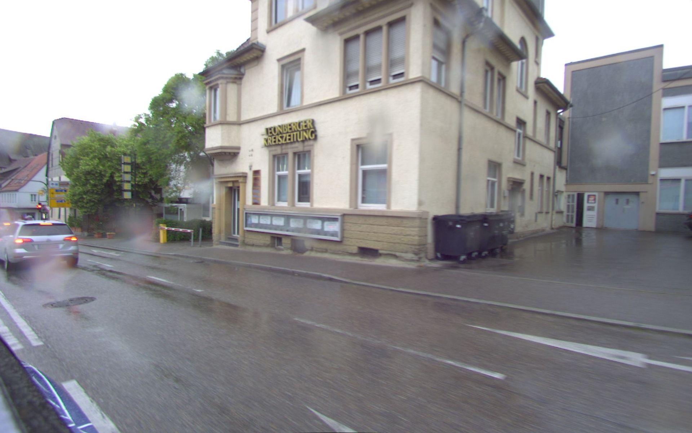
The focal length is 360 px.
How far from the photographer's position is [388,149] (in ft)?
35.3

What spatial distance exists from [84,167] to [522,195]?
1323 inches

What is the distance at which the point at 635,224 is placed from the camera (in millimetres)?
20725

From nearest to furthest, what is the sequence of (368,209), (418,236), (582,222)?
1. (418,236)
2. (368,209)
3. (582,222)

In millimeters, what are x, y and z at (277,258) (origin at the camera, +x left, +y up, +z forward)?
(2078, -1384, 11818)

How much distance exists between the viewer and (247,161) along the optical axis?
594 inches

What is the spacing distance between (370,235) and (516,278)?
165 inches

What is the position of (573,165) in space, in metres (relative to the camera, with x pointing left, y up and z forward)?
(-14.62, 3.07, 22.58)

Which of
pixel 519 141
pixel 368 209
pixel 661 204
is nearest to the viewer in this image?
pixel 368 209

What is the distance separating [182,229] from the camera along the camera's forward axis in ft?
63.1

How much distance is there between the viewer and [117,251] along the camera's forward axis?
17253 millimetres

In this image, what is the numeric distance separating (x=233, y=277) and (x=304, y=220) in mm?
5998

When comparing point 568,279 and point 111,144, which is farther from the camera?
point 111,144

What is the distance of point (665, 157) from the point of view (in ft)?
64.4

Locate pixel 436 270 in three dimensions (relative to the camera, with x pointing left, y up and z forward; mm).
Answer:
(-2691, -1516, 10128)

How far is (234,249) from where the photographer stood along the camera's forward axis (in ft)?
48.7

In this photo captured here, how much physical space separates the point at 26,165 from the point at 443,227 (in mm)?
83742

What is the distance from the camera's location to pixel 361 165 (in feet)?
36.6

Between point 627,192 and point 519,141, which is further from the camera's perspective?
point 627,192

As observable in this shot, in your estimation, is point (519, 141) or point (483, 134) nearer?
point (483, 134)

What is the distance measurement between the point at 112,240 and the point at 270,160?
18.1 m

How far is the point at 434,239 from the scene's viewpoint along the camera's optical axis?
10.3 m

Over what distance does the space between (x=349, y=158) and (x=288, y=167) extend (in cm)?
345
